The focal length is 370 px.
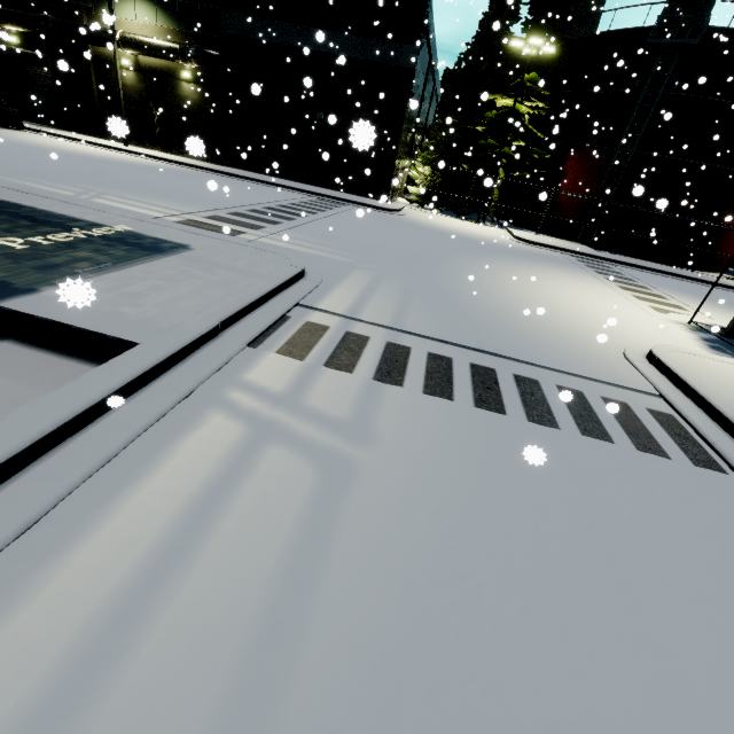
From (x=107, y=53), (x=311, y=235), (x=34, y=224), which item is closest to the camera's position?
(x=34, y=224)

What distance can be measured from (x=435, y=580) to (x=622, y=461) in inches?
122

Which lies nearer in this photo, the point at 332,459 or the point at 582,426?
the point at 332,459

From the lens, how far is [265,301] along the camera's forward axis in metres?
6.32

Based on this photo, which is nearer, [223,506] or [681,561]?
[223,506]

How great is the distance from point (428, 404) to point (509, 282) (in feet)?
28.5

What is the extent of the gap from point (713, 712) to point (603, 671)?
649 millimetres

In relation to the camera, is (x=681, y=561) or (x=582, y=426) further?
(x=582, y=426)

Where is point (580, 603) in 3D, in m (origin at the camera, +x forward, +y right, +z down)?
(2.70, 1.57, 1.74)

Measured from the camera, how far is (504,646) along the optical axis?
2.35 m

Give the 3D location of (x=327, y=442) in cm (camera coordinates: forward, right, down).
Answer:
(368, -40, 75)

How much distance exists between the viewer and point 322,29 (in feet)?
72.4

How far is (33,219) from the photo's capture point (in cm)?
736

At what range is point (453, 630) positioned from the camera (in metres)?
2.37

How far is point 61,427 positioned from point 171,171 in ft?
73.2

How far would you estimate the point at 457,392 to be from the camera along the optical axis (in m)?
5.09

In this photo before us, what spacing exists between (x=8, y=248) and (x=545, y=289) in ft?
42.6

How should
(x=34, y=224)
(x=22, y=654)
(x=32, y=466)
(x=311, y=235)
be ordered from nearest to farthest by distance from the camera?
(x=22, y=654) < (x=32, y=466) < (x=34, y=224) < (x=311, y=235)

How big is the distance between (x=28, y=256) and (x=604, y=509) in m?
8.46

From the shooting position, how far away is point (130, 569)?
2334 millimetres

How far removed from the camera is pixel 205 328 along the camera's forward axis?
15.3 ft

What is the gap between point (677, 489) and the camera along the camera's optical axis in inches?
161

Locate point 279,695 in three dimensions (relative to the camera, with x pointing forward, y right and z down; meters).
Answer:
(1.94, -0.46, 1.74)
